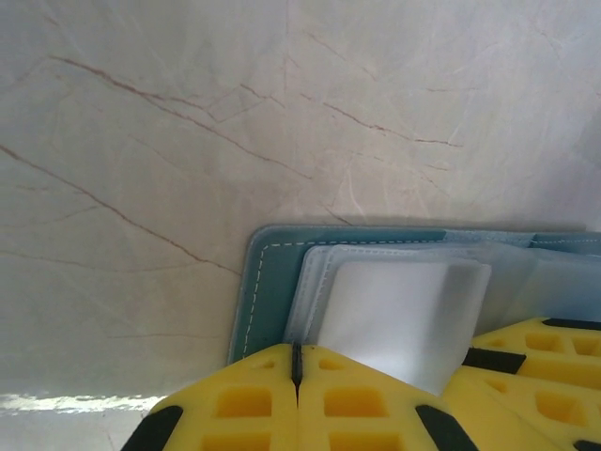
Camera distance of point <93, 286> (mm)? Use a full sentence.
Along the camera's viewing axis, point <93, 286> is 69 mm out.
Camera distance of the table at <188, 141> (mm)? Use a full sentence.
Along the camera's viewing axis, the table at <188, 141> is 65 mm out.
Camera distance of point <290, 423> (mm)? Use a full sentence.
Along the camera's viewing axis, point <290, 423> is 58 mm out.
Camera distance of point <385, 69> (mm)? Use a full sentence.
Along the camera's viewing axis, point <385, 69> is 77 mm out.
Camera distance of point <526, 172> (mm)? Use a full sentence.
Along the camera's viewing axis, point <526, 172> is 114 mm out.
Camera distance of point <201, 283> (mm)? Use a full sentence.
Along the camera's viewing axis, point <201, 283> is 79 mm out.
